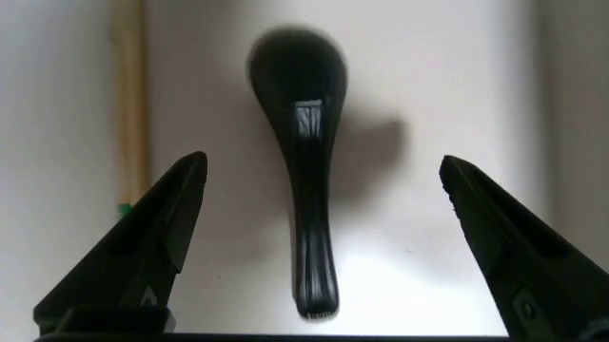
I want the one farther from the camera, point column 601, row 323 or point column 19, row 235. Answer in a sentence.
Of the pair point column 601, row 323 and point column 19, row 235, the one farther out is point column 19, row 235.

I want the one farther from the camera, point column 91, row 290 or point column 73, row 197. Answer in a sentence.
Of the pair point column 91, row 290 and point column 73, row 197, the one farther out is point column 73, row 197.

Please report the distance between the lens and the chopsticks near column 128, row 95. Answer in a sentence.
The estimated depth of the chopsticks near column 128, row 95 from the camera is 15.9cm.

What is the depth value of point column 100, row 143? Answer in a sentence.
Seen from the camera, point column 100, row 143 lies at a depth of 16.5cm.

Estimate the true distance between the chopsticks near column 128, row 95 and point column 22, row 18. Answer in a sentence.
From the chopsticks near column 128, row 95 to point column 22, row 18 it is 6.5cm.

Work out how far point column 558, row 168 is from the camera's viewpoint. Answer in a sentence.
The photo places point column 558, row 168 at a depth of 17.0cm.

